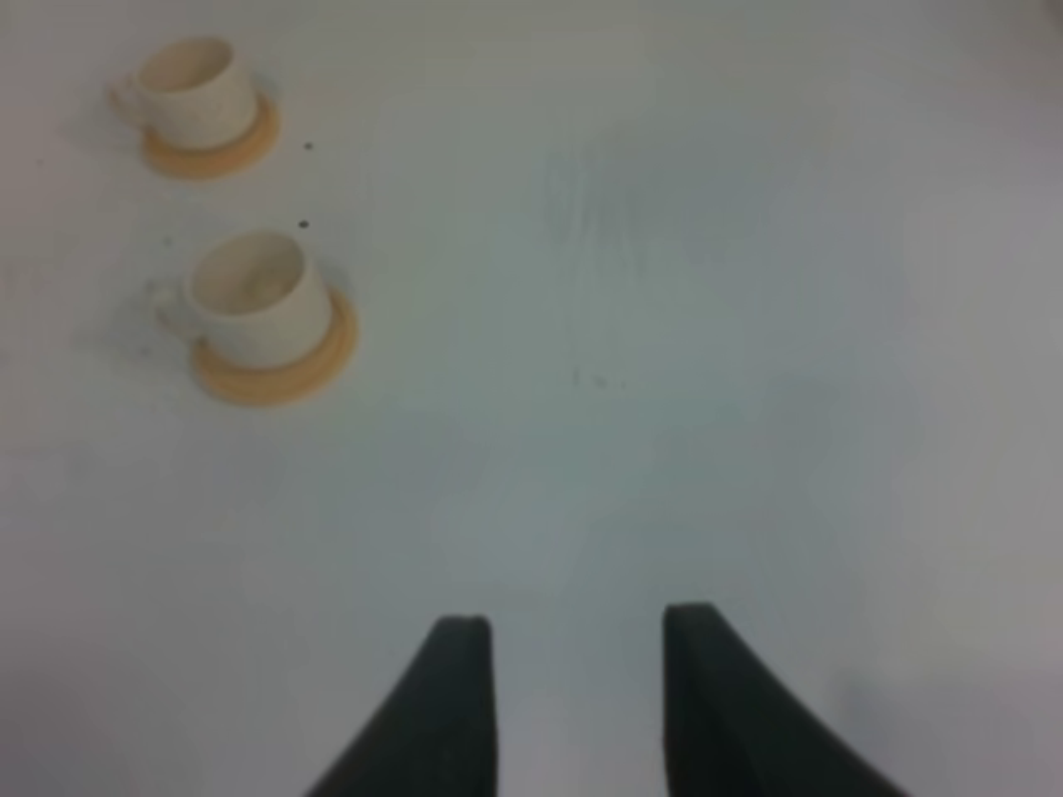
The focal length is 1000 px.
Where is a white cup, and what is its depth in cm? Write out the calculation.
Position in the image: (253, 299)
Edges: (212, 249), (277, 365)
Apparent span = sqrt((277 - 212)**2 + (365 - 249)**2) = 133 px
Real span ~ 6.2 cm
Distance = focal length * real span / apparent span = 1000 * 6.2 / 133 = 46.6 cm
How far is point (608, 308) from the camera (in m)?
0.486
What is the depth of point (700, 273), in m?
0.495
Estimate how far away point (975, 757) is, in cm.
34.7
